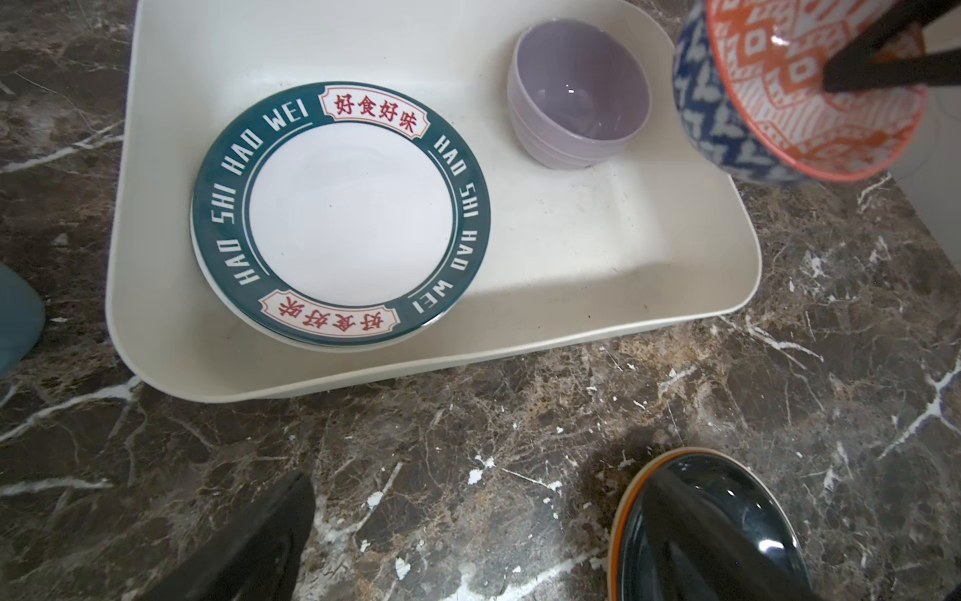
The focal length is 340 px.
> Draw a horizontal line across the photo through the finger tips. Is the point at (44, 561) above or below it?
Below
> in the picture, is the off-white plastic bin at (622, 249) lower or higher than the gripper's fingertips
Higher
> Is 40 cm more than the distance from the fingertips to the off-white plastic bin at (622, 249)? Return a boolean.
True
